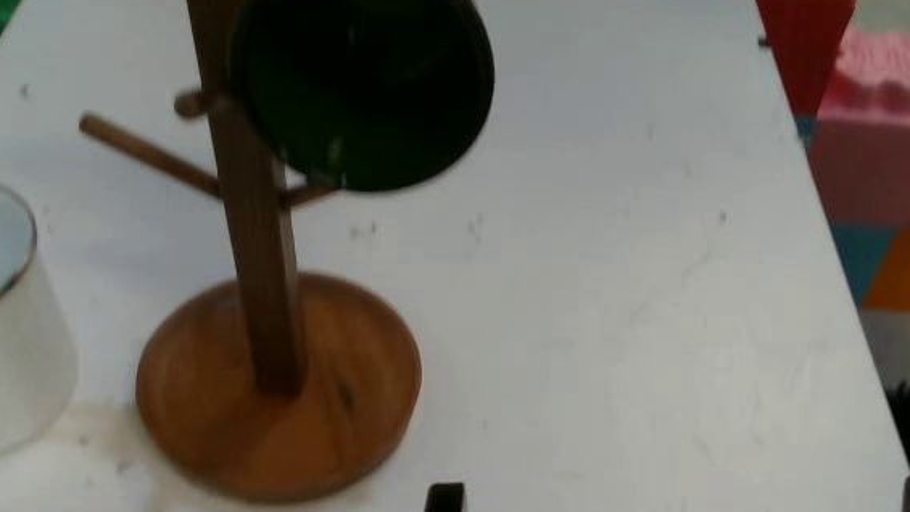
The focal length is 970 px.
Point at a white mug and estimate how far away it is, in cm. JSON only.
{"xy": [12, 326], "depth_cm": 46.4}
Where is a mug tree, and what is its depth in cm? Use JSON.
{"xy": [281, 387], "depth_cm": 51.9}
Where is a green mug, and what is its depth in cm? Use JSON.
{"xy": [366, 66], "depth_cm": 39.1}
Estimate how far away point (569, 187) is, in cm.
66.9
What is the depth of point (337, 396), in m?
0.52
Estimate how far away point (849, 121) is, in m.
1.17
